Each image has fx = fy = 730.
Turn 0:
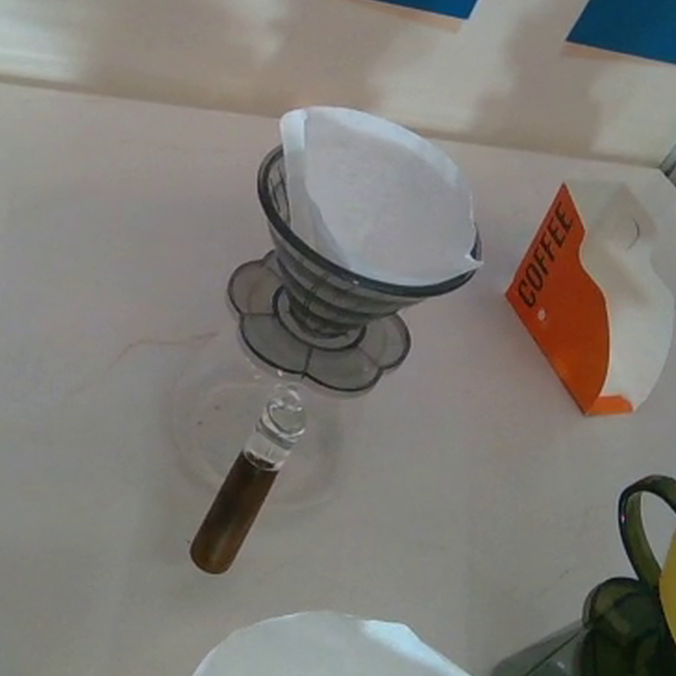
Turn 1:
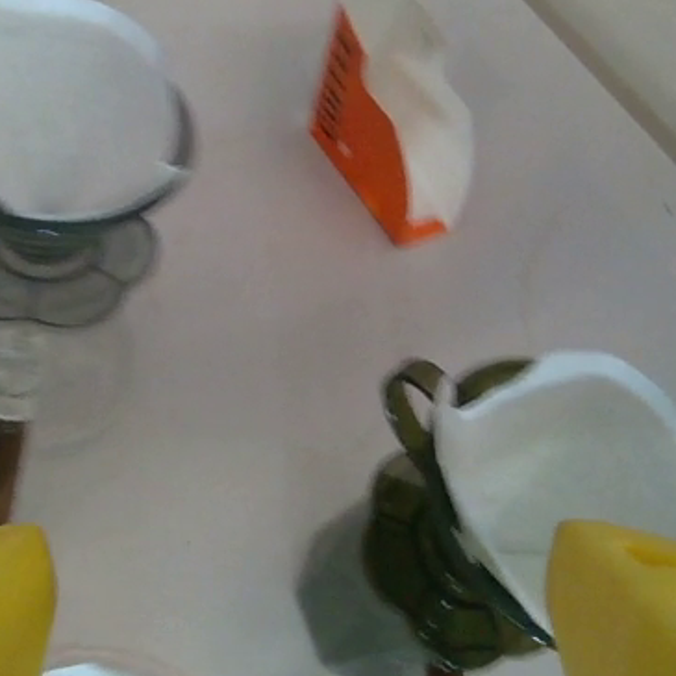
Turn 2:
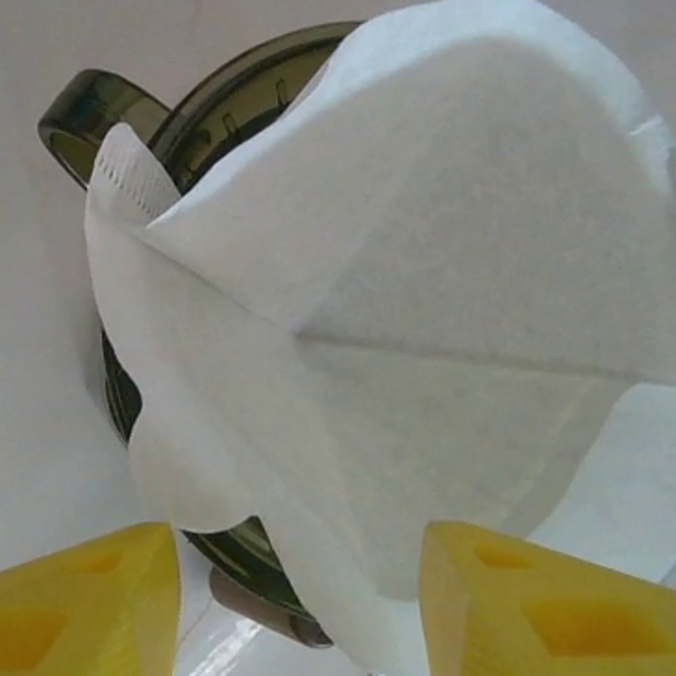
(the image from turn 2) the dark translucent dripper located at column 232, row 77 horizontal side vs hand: left
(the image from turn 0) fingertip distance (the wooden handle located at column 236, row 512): 25.3 centimetres
